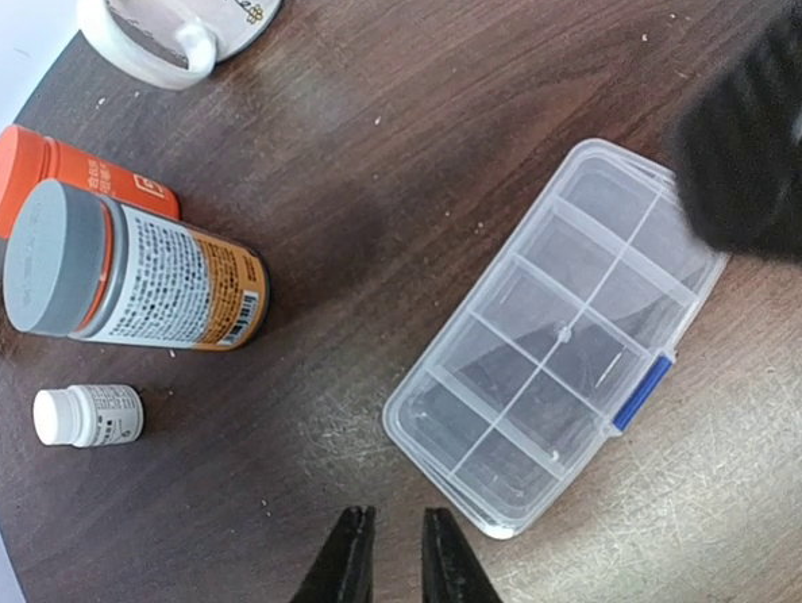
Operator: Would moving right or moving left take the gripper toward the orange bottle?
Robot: Left
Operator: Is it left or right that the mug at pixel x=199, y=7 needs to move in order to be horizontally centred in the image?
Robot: Right
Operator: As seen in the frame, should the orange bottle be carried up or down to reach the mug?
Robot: Up
